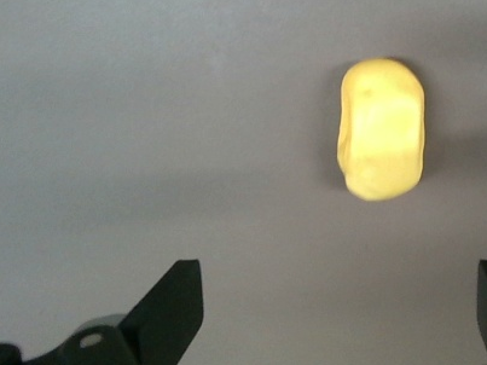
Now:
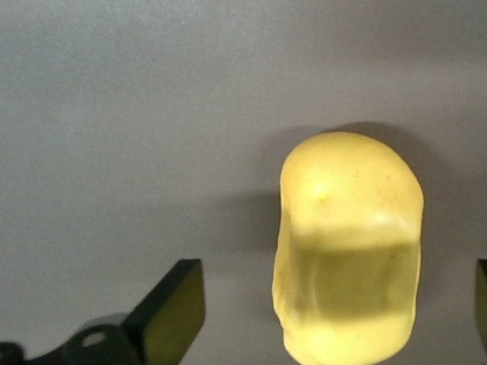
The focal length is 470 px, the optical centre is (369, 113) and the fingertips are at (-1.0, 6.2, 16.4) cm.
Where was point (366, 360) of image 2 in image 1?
[395, 191]
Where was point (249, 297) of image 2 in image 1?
[320, 172]
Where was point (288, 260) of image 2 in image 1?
[350, 133]
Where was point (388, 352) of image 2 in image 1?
[407, 186]
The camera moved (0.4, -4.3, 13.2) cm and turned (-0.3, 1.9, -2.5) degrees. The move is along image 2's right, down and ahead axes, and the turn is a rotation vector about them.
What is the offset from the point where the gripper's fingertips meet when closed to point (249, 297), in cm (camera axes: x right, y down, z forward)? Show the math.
Same point in image 1: (320, 172)
Lens distortion: small
Corrected for the turn = (320, 172) rotated by (0.3, -1.9, 2.5) degrees = (302, 167)
Parallax in y = 167 − 297 = -130 px
Pixels from centre = 167 − 113 = 54 px
Depth = (focal length × move down − pixels from centre × move ahead) ÷ parallax = (470 × (-4.3) − 54 × 13.2) ÷ (-130) = (-2021 − 712.8) ÷ (-130) = -2733.8 ÷ (-130) = 21.0 cm
Right of the camera = (x − centre x) × depth ÷ focal length = (249 − 369) × 21.0 ÷ 470 = -5.4 cm
Down from the camera = (y − centre y) × depth ÷ focal length = (297 − 113) × 21.0 ÷ 470 = 8.2 cm
Offset = (right, down, depth) − fingertips = (-5.4, 8.2, 21.0) − (-1.0, 6.2, 16.4) = (-4.4, 2.0, 4.6) cm
Between the fingers? no
